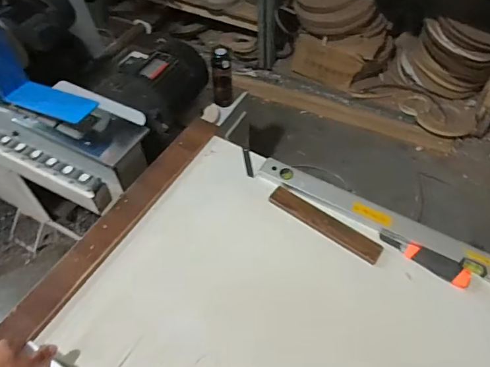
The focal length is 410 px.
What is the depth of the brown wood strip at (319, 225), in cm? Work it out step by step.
Edges: (272, 192), (379, 256)
Real size ≈ 27.5 cm
Size in pixels = √((379 - 272)² + (256 - 192)²) = 125 px
Distance = focal length × real size / size in pixels = 410 × 27.5 / 125 = 90.2 cm
